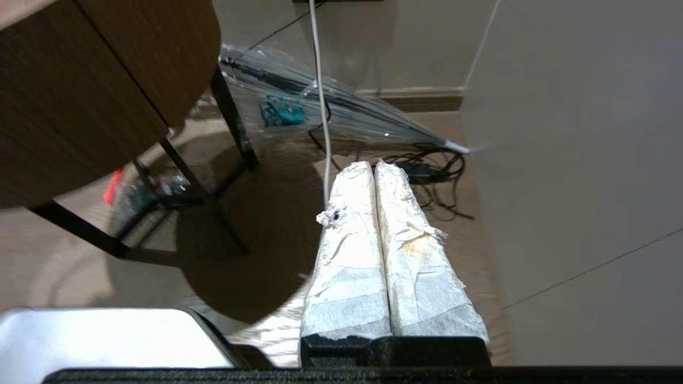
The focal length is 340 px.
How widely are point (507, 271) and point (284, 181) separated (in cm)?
52.0

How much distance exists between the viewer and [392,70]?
0.77 m

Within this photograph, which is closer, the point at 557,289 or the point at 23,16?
the point at 23,16

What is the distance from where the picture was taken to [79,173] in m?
0.32

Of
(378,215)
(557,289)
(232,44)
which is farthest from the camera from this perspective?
(232,44)

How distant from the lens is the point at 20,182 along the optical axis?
0.29 metres

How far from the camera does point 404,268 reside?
82mm

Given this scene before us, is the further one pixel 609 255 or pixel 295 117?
pixel 295 117

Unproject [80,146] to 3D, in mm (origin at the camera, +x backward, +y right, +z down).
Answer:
(-299, -230, -40)

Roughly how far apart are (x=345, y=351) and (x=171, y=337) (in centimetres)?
47.4

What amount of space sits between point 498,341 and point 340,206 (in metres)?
0.62

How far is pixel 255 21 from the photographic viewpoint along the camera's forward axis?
659 millimetres

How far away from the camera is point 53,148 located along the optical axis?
28.6 centimetres

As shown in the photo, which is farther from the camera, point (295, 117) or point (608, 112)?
point (295, 117)

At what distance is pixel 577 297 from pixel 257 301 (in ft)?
1.81

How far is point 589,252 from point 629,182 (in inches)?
3.75

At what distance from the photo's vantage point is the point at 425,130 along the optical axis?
778 millimetres

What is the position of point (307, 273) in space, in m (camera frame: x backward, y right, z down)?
(-0.728, -0.074, 0.173)

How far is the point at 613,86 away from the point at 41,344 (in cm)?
74.4

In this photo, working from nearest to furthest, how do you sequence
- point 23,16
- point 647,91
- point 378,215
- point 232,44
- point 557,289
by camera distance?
point 378,215, point 23,16, point 647,91, point 557,289, point 232,44

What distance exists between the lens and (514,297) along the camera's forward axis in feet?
1.84

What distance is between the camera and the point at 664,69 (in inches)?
11.08

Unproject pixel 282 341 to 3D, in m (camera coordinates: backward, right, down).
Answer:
(-0.665, -0.117, 0.290)
